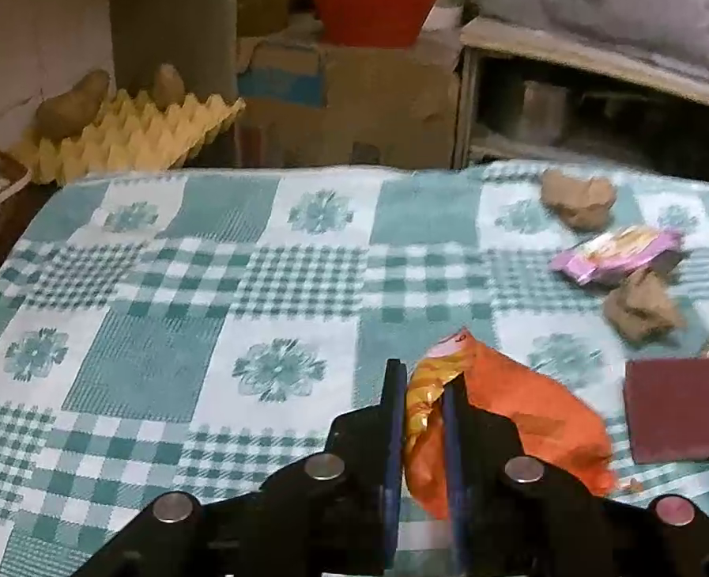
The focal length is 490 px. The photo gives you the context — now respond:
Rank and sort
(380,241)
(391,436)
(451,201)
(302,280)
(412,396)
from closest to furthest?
(391,436)
(412,396)
(302,280)
(380,241)
(451,201)

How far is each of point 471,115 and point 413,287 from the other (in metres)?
0.564

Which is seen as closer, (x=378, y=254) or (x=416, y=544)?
(x=416, y=544)

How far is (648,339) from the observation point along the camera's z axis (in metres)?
0.267

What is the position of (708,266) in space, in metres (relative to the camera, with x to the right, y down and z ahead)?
(0.288, -0.014, 0.324)

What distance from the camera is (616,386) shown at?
24.1 centimetres

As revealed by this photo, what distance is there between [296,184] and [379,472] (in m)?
0.331

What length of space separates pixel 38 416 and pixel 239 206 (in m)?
0.220

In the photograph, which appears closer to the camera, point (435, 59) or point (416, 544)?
point (416, 544)

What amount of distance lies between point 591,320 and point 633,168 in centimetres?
65.4

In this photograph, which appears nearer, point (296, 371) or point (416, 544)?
point (416, 544)

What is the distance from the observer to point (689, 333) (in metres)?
0.269

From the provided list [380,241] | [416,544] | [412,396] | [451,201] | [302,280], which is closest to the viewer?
[412,396]

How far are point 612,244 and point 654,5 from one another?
612 millimetres

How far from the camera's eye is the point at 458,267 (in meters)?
0.323

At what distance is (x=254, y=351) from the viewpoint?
267 mm

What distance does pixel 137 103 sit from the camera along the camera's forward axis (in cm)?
70.8

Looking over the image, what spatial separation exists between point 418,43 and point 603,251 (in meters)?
0.568

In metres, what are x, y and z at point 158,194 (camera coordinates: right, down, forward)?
(-0.169, -0.076, 0.388)

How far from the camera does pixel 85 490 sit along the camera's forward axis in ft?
0.635

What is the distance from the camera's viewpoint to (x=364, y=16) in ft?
2.169

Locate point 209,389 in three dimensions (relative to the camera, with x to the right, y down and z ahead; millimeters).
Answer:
(-76, 53, 245)

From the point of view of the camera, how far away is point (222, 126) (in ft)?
2.246
